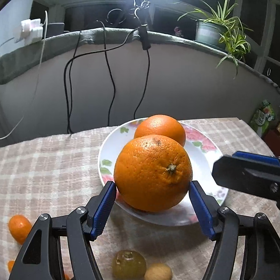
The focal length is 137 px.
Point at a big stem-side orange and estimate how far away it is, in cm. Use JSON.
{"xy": [153, 172], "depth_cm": 9.9}
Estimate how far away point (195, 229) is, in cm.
14.1
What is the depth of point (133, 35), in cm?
24.2
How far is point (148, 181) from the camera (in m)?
0.098
